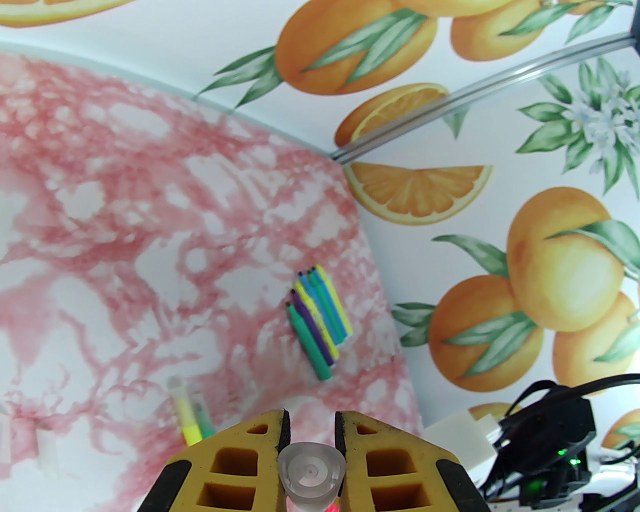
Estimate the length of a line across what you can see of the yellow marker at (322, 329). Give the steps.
Real size ≈ 12.2 cm
Edges: (297, 282), (338, 358)
Apparent size = √((338 − 297)² + (358 − 282)²) = 86 px
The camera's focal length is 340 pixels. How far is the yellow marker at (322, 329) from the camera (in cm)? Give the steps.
Depth = focal length × real size / apparent size = 340 × 12.2 / 86 = 48.2 cm
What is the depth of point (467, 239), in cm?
66.8
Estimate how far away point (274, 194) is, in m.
0.499
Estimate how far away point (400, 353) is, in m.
0.689
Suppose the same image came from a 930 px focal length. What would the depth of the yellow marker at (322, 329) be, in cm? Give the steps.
Depth = focal length × real size / apparent size = 930 × 12.2 / 86 = 131.9 cm
